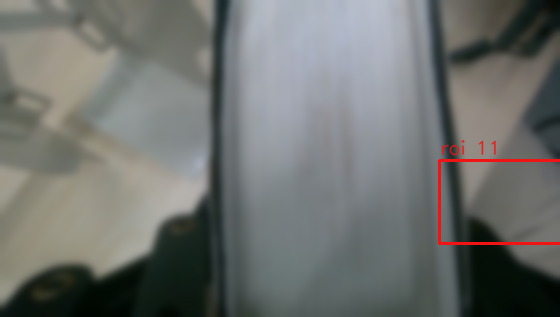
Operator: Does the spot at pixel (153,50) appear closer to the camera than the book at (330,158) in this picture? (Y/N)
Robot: N.
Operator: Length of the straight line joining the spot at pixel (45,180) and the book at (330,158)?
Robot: Around 31.2 cm.
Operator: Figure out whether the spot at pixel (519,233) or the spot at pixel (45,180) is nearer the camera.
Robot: The spot at pixel (45,180).
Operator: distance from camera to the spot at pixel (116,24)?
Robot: Around 25.5 cm.
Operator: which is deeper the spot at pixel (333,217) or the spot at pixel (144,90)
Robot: The spot at pixel (144,90).
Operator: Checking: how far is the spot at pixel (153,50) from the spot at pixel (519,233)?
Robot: Around 45.1 cm.
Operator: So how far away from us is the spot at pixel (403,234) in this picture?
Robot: Around 6.2 cm.
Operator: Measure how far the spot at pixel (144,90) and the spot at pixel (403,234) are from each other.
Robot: Around 28.8 cm.
